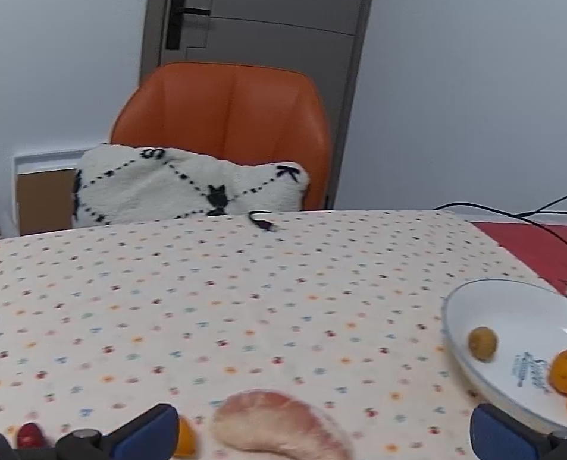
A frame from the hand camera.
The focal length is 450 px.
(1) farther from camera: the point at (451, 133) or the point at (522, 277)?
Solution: The point at (451, 133).
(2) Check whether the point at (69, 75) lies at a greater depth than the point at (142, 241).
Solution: Yes.
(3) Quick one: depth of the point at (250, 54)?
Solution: About 165 centimeters.
